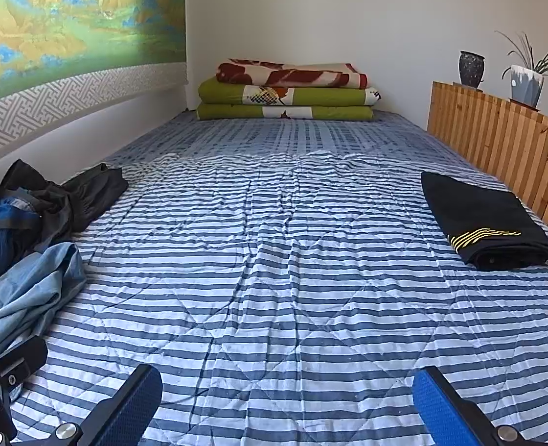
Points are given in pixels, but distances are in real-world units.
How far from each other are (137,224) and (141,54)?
3.289 ft

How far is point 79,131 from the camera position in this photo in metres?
0.86

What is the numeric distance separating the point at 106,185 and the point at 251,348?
551 millimetres

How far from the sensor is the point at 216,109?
148.0 centimetres

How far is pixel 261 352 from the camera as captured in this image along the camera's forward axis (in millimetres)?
283

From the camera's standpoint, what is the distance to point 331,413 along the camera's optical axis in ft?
0.72

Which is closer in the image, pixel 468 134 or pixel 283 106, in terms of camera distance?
pixel 468 134

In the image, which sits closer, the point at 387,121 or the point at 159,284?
the point at 159,284

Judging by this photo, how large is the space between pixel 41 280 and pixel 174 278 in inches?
8.32

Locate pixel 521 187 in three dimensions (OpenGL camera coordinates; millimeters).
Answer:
(755, 155, -709)

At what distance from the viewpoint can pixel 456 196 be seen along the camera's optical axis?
1.686 ft

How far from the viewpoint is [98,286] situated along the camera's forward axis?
0.38 m

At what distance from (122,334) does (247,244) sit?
0.730ft

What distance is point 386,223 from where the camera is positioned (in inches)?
19.72

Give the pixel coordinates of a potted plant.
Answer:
[530,73]

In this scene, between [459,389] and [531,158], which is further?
[531,158]

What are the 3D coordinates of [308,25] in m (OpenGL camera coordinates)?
(0.188, 1.203, -1.538)

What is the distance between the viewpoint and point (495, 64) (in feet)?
4.46
